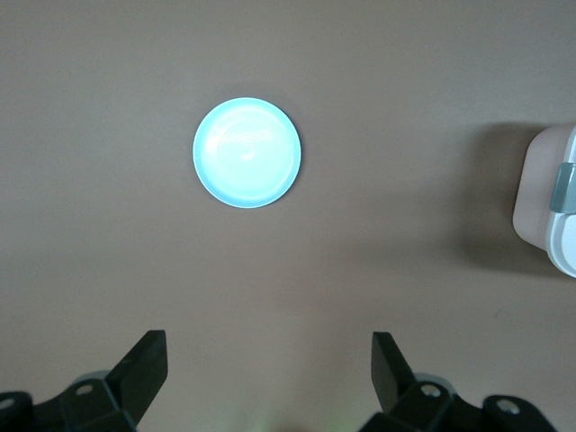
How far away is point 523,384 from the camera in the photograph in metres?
0.66

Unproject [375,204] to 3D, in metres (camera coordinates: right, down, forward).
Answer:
(0.149, -0.026, 0.612)

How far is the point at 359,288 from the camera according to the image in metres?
0.64

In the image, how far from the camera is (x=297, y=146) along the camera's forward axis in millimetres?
587

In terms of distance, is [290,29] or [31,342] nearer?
[290,29]

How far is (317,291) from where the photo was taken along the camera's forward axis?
2.118ft

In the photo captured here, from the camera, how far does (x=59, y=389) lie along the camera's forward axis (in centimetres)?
71.4

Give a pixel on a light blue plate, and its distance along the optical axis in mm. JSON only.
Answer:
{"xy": [247, 153], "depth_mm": 602}

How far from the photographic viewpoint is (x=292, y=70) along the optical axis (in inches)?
22.90

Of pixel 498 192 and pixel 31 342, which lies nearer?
pixel 498 192

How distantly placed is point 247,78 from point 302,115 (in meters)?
0.11

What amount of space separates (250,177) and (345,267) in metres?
0.23

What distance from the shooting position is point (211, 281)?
654 mm

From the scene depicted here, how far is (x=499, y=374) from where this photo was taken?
2.147ft

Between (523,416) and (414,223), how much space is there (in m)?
0.55

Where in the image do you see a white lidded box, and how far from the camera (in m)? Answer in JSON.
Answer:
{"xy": [549, 208], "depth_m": 0.463}

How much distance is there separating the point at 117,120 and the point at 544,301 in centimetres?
82.9

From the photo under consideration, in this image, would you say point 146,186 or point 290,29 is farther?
point 146,186

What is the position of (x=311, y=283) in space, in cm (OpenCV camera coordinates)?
(3.9, 11.6, 64.4)
